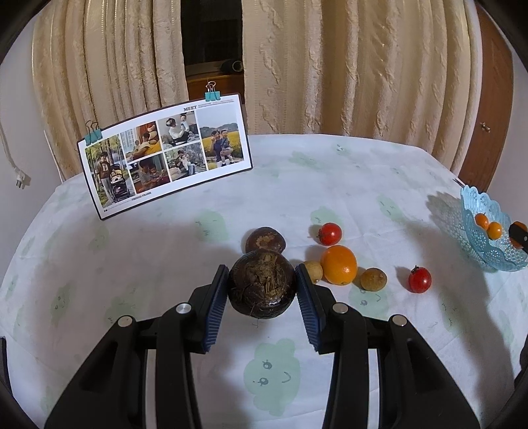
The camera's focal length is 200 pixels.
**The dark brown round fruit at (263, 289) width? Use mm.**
37mm

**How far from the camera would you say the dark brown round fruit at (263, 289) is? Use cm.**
10.0cm

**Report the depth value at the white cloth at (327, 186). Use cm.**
31.7cm

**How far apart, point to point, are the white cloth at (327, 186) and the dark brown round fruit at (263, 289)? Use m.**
0.256m

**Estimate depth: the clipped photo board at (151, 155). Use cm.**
27.7cm

